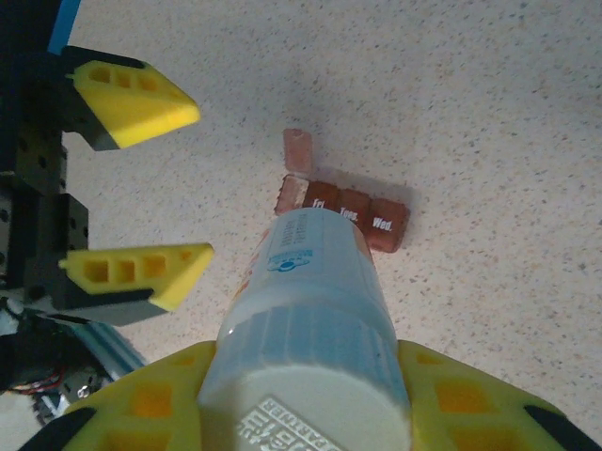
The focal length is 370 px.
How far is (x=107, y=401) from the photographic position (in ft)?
0.21

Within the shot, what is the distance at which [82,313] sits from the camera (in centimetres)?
15.5

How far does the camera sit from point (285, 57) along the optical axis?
36.6 cm

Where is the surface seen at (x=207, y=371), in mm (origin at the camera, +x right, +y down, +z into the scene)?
(-20, 30, 76)

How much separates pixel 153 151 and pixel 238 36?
0.17 metres

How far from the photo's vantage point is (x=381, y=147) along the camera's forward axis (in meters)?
0.31

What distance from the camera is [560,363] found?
240 millimetres

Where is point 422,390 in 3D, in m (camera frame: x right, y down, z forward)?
(0.023, 0.030, 0.069)

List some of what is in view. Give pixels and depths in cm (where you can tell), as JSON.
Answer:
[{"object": "white pill bottle", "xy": [318, 291], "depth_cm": 7.9}, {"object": "containers", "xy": [350, 215]}]

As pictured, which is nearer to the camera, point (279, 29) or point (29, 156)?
point (29, 156)

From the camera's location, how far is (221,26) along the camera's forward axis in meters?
0.41

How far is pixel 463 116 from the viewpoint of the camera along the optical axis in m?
0.28

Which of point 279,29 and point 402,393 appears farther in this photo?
point 279,29

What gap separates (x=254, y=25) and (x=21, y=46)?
0.45 metres

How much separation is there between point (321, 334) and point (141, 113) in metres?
0.19

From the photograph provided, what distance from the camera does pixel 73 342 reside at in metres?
0.48

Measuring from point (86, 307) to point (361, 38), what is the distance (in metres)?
0.30

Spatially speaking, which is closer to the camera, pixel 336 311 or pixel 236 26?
pixel 336 311
